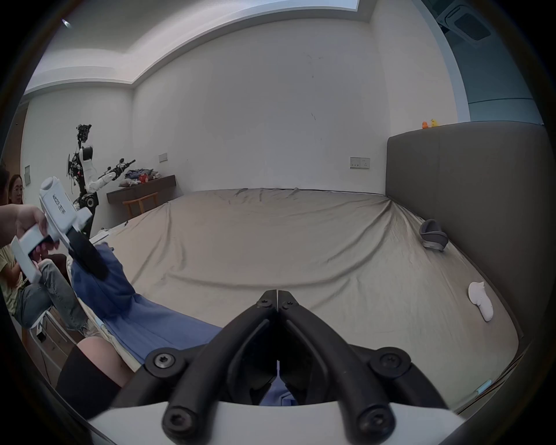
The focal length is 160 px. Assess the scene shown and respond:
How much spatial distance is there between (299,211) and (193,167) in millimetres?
1399

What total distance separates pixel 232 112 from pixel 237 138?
26.9 cm

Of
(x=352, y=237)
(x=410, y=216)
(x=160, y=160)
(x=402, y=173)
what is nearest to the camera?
(x=352, y=237)

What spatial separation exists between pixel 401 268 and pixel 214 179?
1700 millimetres

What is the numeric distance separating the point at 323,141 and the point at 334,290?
1.26 metres

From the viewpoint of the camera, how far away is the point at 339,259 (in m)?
0.46

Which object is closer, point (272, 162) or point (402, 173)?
point (402, 173)

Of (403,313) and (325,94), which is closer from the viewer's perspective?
(403,313)

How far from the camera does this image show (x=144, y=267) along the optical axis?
0.44m

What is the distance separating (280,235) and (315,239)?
136 millimetres

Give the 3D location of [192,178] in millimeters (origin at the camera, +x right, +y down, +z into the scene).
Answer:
(-968, -498, 1662)

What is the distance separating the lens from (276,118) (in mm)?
1258

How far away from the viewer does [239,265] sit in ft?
1.53

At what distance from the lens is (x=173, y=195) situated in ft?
5.98

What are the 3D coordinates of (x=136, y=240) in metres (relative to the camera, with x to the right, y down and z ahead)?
(-0.714, 0.090, 0.627)

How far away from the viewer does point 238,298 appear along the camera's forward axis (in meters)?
0.34

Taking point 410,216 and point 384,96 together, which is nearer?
point 410,216

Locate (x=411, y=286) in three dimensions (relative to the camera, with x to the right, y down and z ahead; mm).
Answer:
(341, 162, 309)

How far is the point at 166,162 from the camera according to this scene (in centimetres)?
165.9

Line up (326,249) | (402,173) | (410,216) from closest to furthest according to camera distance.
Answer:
(326,249) < (410,216) < (402,173)

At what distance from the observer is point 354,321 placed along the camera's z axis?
0.26 m

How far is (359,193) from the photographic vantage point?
4.103ft

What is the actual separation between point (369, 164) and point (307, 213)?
85.8 cm
